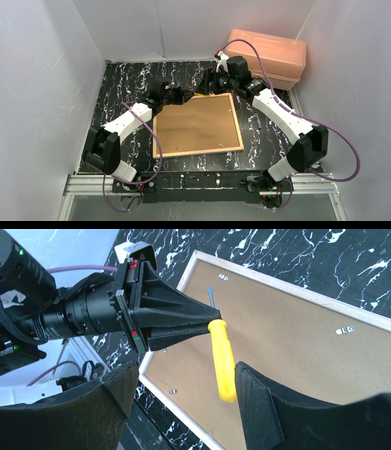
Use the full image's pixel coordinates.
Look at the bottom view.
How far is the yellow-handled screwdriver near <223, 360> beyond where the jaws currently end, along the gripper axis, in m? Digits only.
0.014

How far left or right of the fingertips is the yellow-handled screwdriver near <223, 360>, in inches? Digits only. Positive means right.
+1.2

